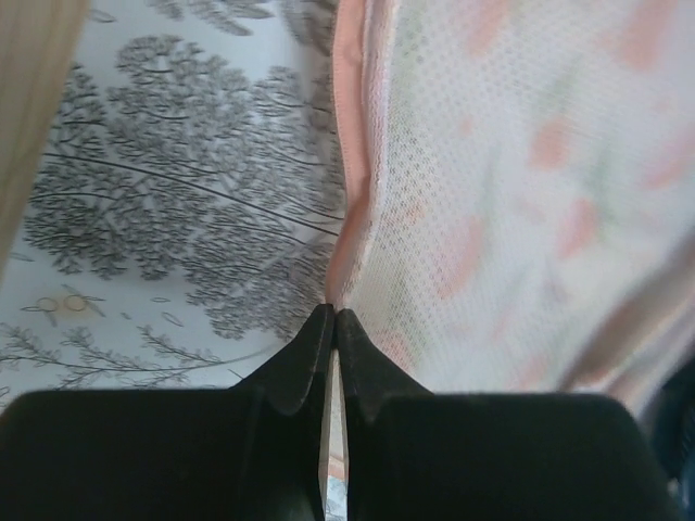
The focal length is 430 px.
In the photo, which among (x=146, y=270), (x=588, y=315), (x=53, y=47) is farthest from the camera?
(x=588, y=315)

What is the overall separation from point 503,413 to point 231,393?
0.021 metres

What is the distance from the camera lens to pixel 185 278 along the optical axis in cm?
15.4

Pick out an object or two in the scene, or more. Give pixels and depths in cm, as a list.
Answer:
- laundry bag (509,197): 16.5 cm
- printed cloth (185,197): 13.9 cm

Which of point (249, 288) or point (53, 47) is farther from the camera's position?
point (249, 288)

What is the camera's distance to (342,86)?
130 mm

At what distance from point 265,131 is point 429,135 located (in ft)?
0.183

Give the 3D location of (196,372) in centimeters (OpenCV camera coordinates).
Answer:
(-6.0, 4.5, 17.7)

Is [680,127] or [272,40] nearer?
[272,40]

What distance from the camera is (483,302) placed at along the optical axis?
18.7 centimetres

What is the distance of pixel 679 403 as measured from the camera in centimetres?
24.5

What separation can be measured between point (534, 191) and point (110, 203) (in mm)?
154

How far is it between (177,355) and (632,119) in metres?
0.199

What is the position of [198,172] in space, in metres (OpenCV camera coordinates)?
(-0.045, -0.030, 0.136)

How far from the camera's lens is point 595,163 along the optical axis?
16.6 cm

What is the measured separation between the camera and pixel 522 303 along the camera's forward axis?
19.3 centimetres

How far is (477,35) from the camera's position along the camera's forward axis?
0.134 meters

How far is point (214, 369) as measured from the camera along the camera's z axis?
178mm
